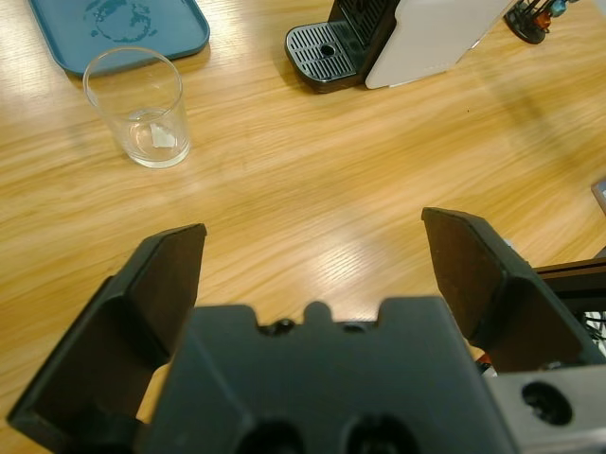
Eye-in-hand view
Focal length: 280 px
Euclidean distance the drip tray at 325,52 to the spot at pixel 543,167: 0.402 meters
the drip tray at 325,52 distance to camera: 0.358 meters
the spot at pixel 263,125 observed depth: 0.340 meters
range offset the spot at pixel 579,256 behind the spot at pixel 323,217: 0.104 meters
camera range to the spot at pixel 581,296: 0.271 meters
